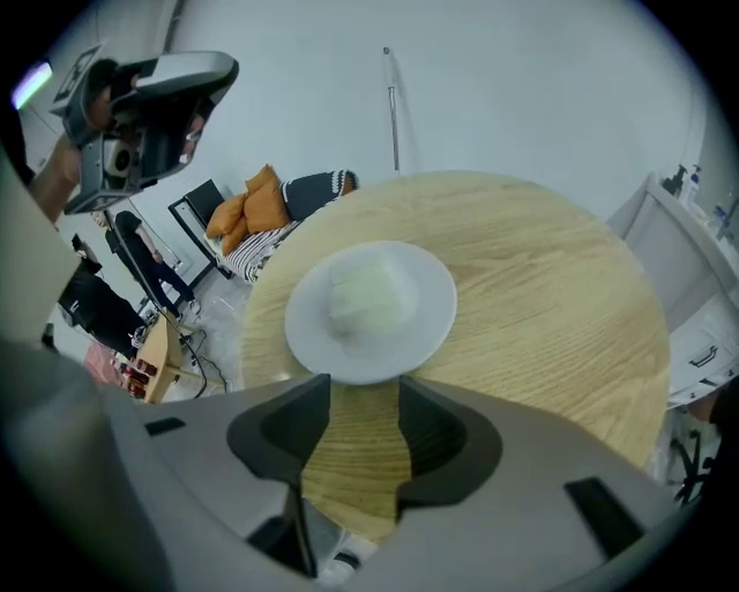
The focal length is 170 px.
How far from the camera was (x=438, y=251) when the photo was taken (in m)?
0.163

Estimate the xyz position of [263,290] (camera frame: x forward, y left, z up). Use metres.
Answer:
(0.208, 0.137, 0.004)

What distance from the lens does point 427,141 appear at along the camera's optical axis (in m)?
0.543

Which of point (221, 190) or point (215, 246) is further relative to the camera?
point (221, 190)

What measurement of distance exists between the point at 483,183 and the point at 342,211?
0.263m

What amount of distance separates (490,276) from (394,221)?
14.4cm

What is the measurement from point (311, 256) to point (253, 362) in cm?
14.6

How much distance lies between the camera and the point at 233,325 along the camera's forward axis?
128.8cm

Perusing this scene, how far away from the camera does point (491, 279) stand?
0.124m

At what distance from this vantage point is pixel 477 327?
104 mm

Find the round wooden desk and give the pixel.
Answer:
(553, 289)

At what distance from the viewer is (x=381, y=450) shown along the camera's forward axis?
79mm

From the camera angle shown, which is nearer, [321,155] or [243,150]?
[321,155]

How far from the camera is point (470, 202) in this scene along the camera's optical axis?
0.210 m

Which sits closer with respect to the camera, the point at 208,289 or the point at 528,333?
the point at 528,333

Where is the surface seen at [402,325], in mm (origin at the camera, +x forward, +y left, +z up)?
(117, -23, -22)

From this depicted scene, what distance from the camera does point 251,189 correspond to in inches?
41.45

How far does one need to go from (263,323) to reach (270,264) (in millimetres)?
120
